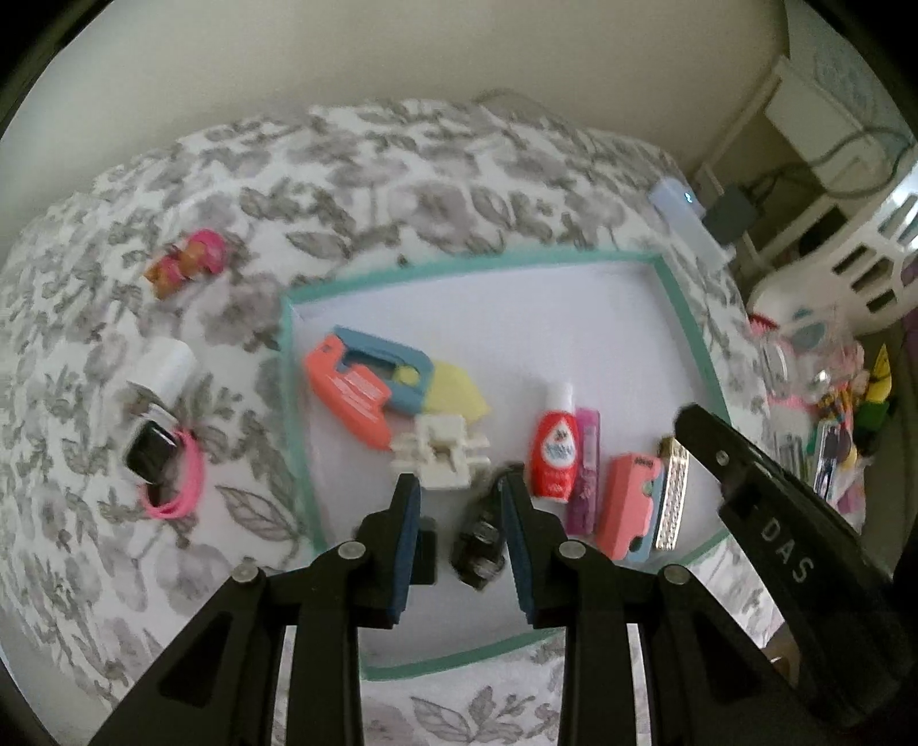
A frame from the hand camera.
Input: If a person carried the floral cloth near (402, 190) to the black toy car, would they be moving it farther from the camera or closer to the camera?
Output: closer
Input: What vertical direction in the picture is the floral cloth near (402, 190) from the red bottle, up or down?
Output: up
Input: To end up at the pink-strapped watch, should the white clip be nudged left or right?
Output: left
